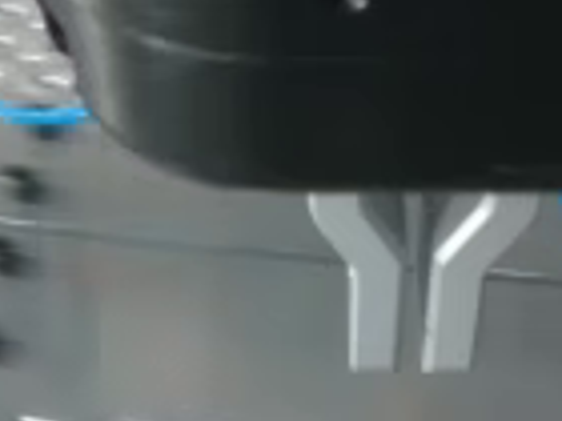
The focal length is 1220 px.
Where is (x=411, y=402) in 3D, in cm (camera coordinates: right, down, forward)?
(3.0, 4.5, 28.1)

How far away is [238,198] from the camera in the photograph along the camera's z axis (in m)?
0.338

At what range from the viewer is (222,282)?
31.0 cm

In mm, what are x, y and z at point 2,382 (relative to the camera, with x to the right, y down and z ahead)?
(-63, 39, 276)

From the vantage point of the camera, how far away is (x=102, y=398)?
0.275 m

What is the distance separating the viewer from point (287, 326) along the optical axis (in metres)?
0.299

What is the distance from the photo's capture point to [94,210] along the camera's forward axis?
1.076 feet

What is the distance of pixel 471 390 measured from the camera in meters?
0.286

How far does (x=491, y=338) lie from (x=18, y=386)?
0.377 feet

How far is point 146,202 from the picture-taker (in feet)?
1.094

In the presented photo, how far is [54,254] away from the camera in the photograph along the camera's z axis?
1.025 feet

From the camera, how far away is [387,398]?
0.926ft

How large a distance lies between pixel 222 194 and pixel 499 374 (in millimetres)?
94

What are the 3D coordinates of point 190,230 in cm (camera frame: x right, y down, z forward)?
(-2.4, 0.5, 32.6)
